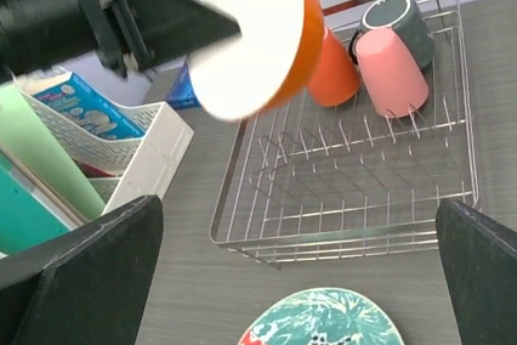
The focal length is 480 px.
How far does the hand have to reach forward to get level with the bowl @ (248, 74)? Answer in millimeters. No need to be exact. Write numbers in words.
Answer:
One hundred sixty-six millimetres
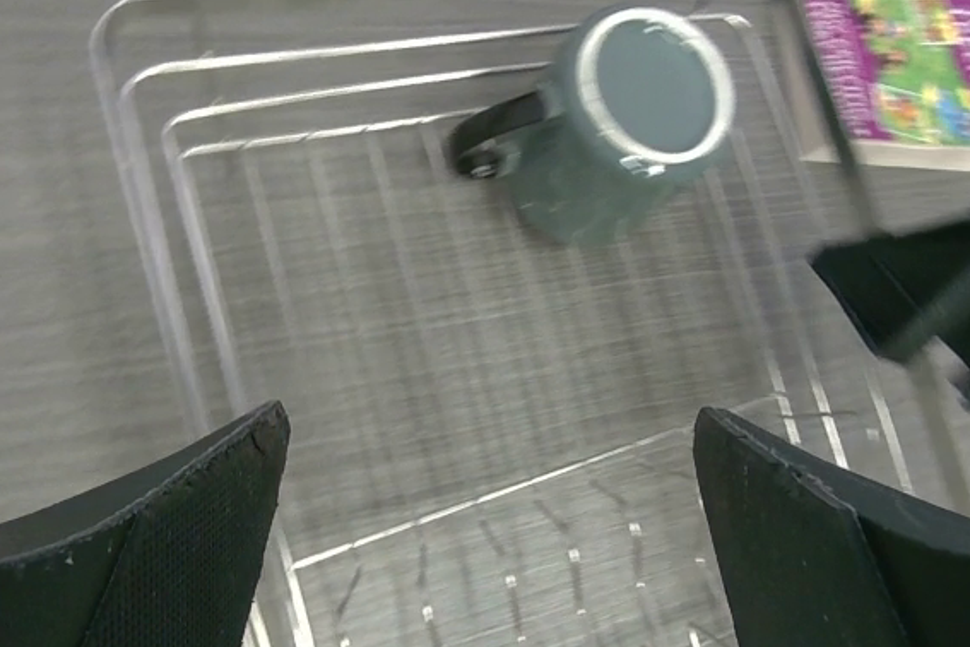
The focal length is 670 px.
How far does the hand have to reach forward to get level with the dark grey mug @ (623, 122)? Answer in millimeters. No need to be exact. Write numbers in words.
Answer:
One hundred fifty-eight millimetres
